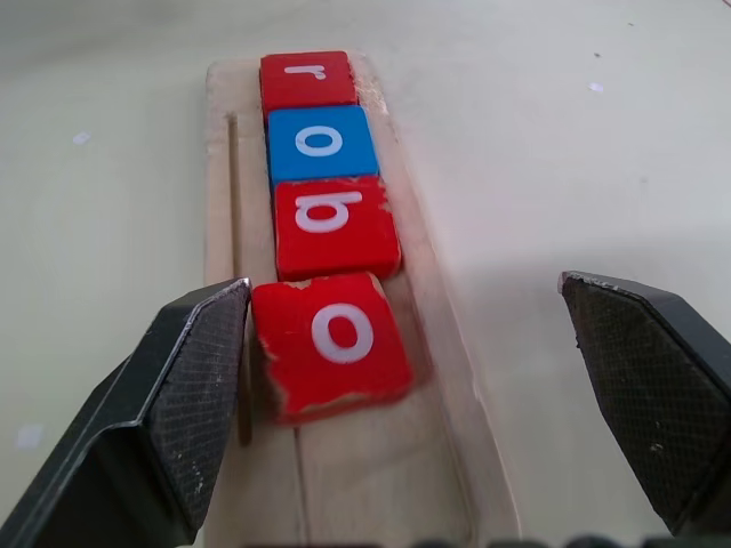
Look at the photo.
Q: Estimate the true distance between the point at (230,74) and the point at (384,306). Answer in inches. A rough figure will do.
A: 4
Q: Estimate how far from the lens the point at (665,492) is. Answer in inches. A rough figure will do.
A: 3
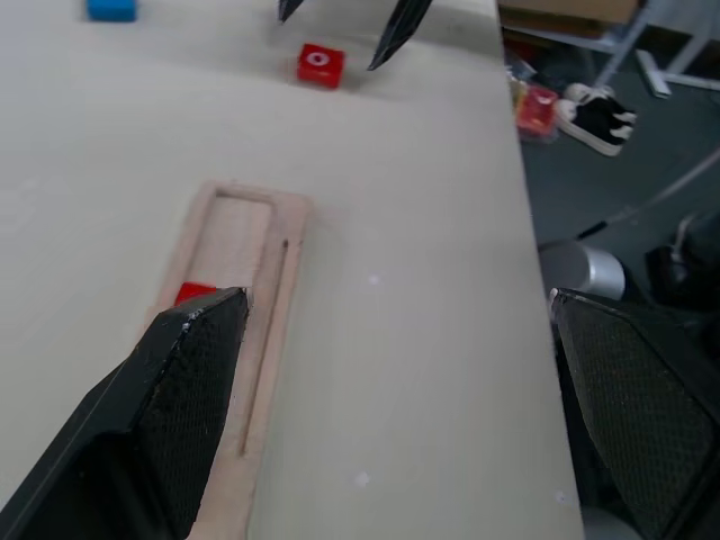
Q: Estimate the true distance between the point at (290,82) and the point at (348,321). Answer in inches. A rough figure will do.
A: 7
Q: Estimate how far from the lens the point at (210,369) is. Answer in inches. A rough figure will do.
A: 3
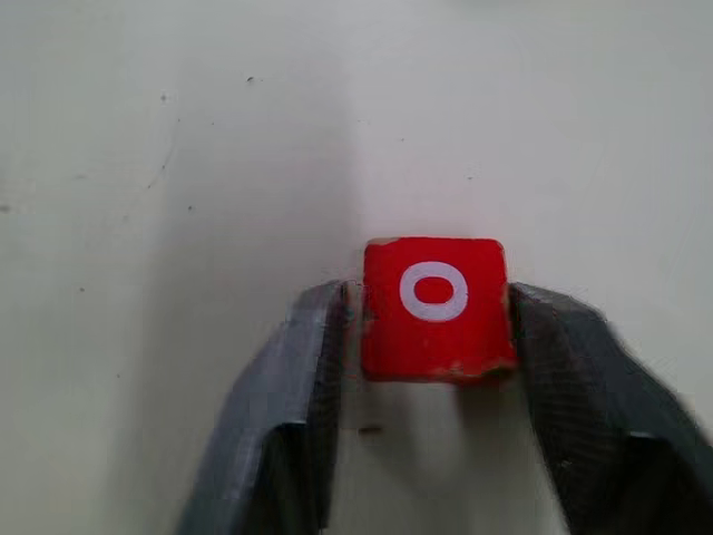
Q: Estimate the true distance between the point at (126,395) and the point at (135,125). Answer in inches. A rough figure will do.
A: 3
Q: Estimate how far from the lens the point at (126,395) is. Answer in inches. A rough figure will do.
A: 4
